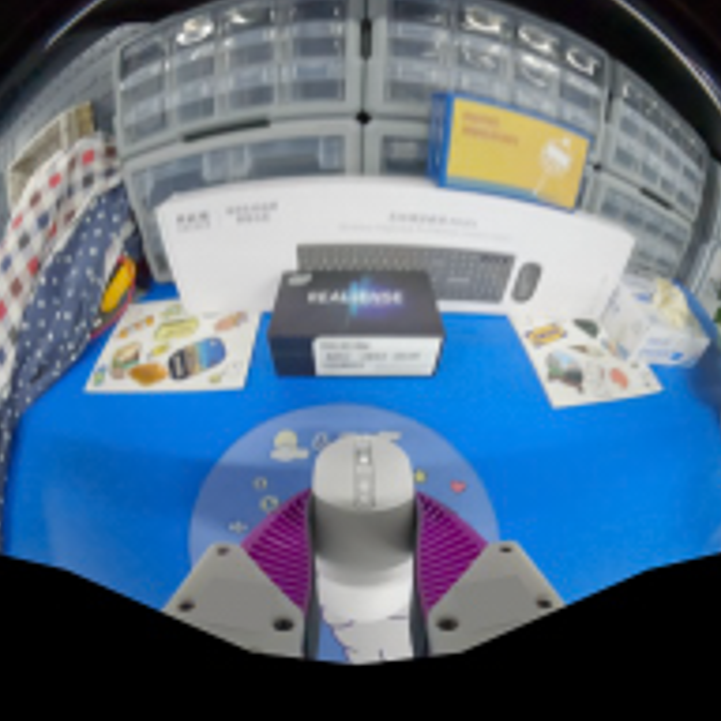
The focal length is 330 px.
> What's the distance between point (505, 197) and point (429, 362)? (Unit: cm) Just the number.
17.0
> What's the camera depth reading for point (636, 328)? (Unit: cm) Just the number.
29.1
> What's the depth to point (444, 219)? (Unit: cm) Just the number.
27.4
> Tell me which of point (429, 362) and point (475, 313) is more distant from the lens.
point (475, 313)
> Depth of point (505, 197) from the viewer? (Unit: cm) Just the number.
25.2
